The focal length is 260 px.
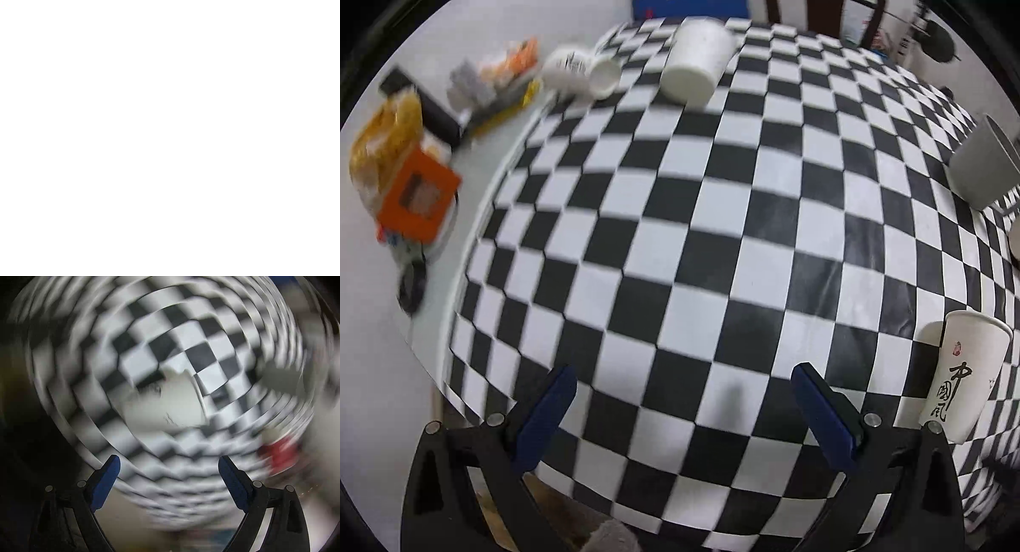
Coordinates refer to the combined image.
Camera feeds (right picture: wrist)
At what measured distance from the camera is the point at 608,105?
0.751 feet

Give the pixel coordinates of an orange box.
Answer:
(417,195)

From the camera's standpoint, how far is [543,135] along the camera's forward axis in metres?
0.236

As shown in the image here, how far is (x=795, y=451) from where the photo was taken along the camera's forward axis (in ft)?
0.449

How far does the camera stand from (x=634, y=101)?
0.732ft

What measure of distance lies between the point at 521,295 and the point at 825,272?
23.6cm

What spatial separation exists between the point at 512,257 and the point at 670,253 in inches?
5.90

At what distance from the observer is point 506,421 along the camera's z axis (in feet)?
0.208

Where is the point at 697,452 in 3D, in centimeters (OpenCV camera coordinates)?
(1.0, 10.9, 14.7)

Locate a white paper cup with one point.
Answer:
(965, 374)

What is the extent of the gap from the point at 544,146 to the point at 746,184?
22.1 centimetres

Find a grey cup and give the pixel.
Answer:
[982,170]

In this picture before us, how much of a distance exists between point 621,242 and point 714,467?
17.3 cm

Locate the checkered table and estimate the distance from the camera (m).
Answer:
(701, 238), 0.178 m

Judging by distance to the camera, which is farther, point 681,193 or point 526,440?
point 681,193

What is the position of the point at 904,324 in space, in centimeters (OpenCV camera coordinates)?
(16.5, 2.7, 14.1)

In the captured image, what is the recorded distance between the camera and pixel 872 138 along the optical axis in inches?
6.85

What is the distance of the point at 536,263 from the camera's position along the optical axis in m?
0.196

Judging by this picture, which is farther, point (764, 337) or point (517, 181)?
point (517, 181)

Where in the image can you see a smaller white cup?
(582, 72)

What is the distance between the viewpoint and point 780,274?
0.164 metres

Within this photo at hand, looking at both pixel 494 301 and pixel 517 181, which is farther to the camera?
pixel 517 181
